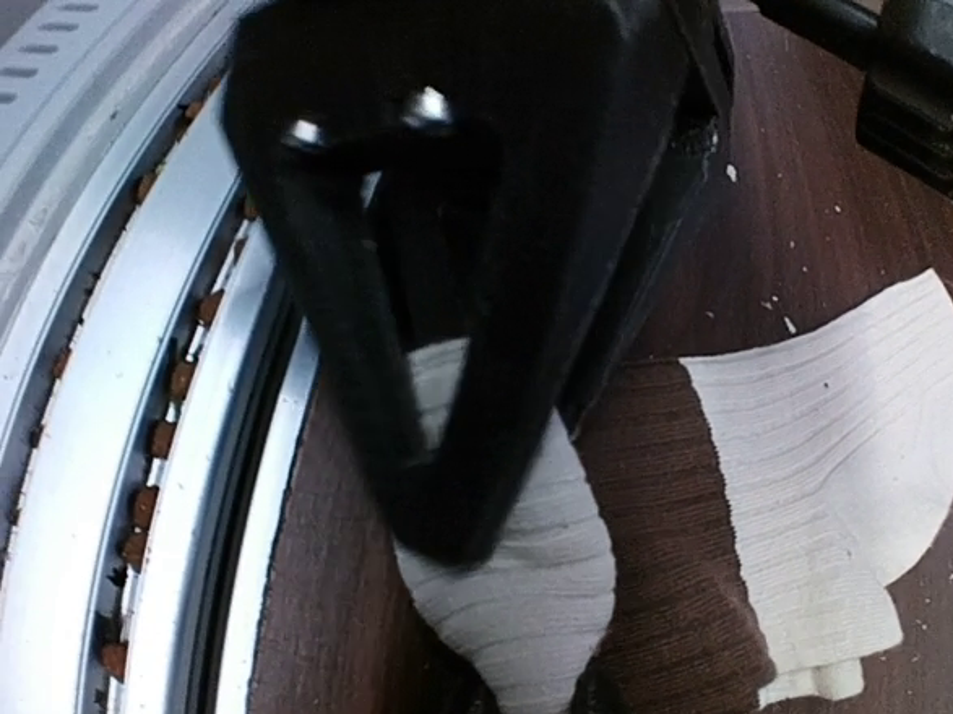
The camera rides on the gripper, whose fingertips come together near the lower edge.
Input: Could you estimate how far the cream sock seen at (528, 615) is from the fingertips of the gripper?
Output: 0.02 m
